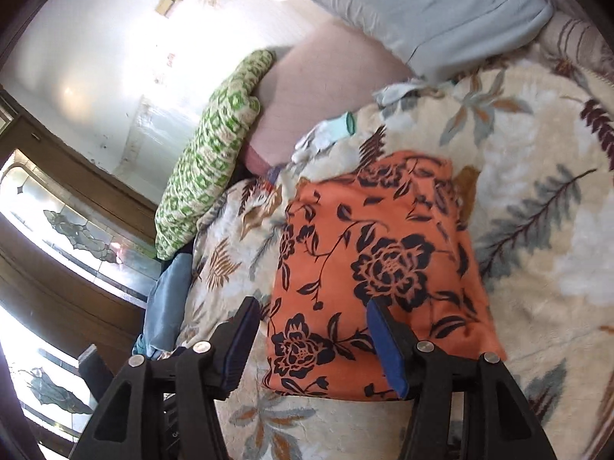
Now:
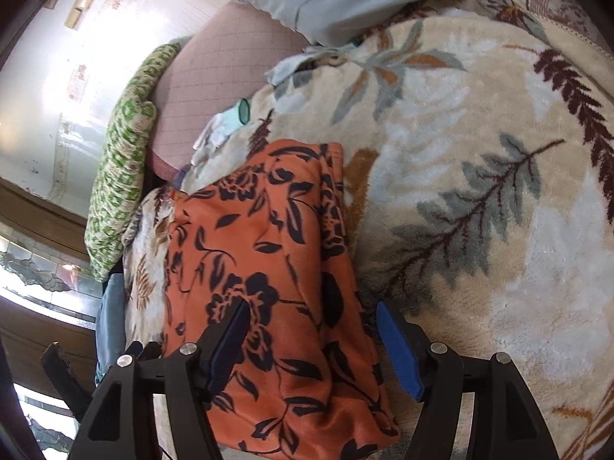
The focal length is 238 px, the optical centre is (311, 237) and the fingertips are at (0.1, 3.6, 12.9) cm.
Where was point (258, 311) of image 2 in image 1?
[416, 259]
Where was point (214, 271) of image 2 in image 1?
[362, 237]
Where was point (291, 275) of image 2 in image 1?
[443, 235]
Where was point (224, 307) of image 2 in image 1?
[373, 263]
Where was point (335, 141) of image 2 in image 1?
[447, 158]
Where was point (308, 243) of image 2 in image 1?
[451, 217]
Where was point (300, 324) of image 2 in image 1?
[450, 267]
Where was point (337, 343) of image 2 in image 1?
[464, 288]
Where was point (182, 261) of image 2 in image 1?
[314, 232]
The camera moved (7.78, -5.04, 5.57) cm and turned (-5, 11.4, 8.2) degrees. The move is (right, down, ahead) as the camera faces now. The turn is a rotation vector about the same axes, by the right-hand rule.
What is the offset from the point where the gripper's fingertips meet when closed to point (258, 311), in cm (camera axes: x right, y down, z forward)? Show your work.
Same point in image 1: (416, 259)
Lens distortion: too large to triangulate
Depth by eye ≈ 13.1 cm
Right of the camera ≈ -3.1 cm
Down from the camera ≈ 4.3 cm
Offset = (right, down, depth) - fingertips = (-3.1, 4.3, 13.1) - (0.1, 3.6, 12.9) = (-3.2, 0.7, 0.2) cm
Between the fingers? maybe
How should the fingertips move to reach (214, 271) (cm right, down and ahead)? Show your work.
Same point in image 1: (362, 237)
Lens distortion: too large to triangulate
Depth by eye ≈ 17.2 cm
Right of the camera ≈ -7.5 cm
Down from the camera ≈ 2.6 cm
Offset = (right, down, depth) - fingertips = (-7.5, 2.6, 17.2) - (0.1, 3.6, 12.9) = (-7.6, -1.0, 4.3) cm
Between the fingers? no
